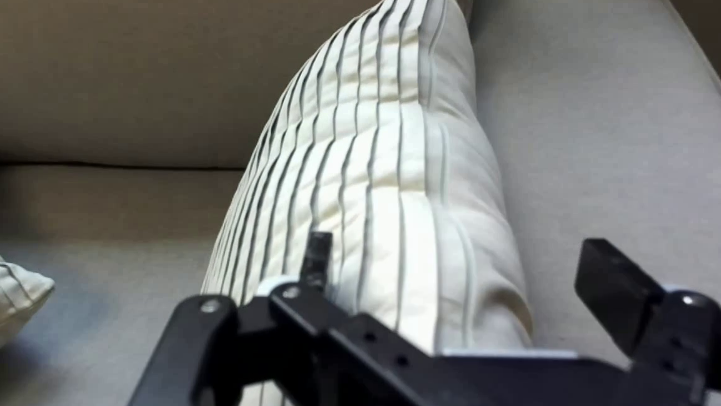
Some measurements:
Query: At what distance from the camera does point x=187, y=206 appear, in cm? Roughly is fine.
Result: About 53 centimetres
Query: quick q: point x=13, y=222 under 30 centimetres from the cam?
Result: No
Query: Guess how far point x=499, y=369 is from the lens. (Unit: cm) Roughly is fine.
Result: About 9 centimetres
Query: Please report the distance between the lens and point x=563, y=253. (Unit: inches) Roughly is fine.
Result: About 12 inches
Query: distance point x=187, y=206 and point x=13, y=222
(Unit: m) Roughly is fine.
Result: About 0.22 metres
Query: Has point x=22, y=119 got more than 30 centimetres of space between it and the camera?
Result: Yes
